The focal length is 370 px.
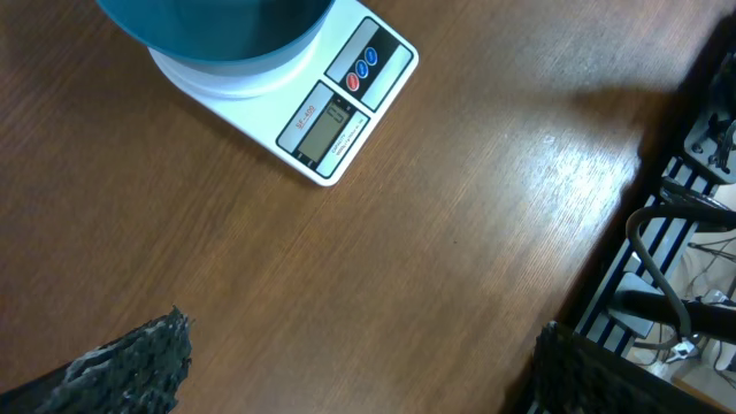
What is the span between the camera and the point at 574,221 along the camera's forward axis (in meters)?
0.37

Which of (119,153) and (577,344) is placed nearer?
(577,344)

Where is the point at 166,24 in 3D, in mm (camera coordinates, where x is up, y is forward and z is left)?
(140, 282, 154)

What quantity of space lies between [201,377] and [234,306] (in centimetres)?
6.5

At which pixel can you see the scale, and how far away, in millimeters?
(334,115), 324 millimeters

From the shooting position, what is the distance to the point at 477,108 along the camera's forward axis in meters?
0.36

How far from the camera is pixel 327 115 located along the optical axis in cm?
32.2

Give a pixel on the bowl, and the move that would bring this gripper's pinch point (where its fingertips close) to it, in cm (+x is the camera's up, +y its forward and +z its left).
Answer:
[219,23], offset (18.0, 19.8, 11.8)

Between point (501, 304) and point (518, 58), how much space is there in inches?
9.61

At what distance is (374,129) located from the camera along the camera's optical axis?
348mm

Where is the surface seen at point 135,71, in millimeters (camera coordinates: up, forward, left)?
(118, 321, 203)

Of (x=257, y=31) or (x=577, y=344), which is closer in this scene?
(x=577, y=344)

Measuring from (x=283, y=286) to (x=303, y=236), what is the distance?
0.156ft

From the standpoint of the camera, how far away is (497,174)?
36.3cm

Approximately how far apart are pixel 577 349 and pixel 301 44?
237mm

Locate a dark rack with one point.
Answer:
(679, 230)

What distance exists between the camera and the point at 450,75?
1.184ft

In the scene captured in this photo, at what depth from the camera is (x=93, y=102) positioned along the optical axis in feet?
1.04

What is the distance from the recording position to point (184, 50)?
28.6cm

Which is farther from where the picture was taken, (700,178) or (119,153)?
(700,178)
